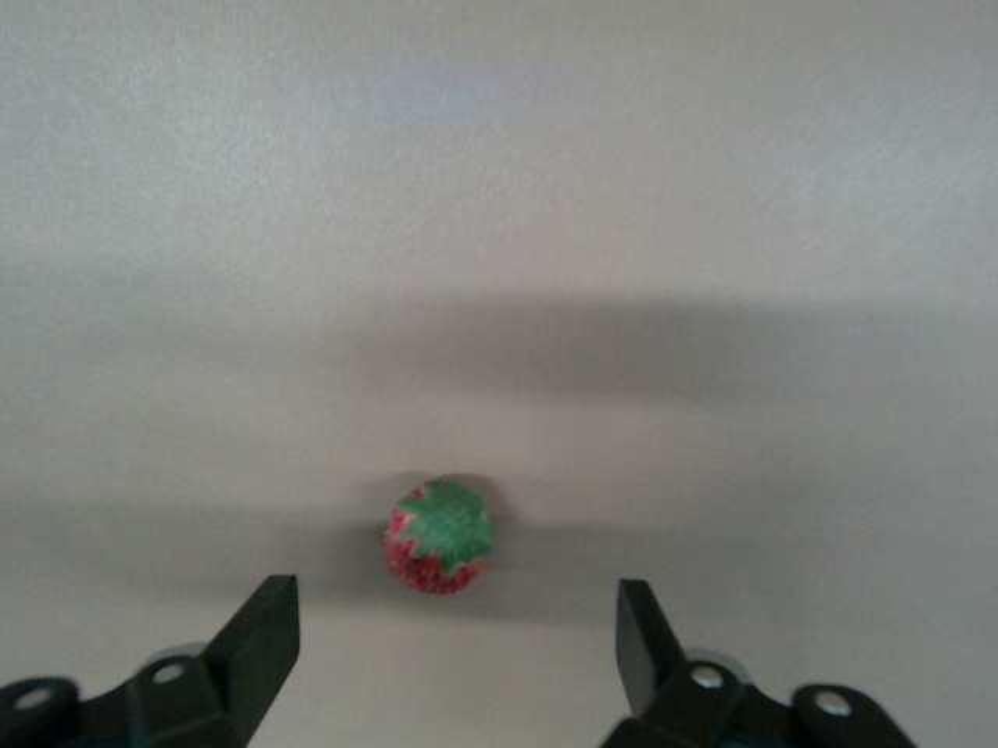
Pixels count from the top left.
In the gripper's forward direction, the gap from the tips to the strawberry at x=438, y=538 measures 7 mm.
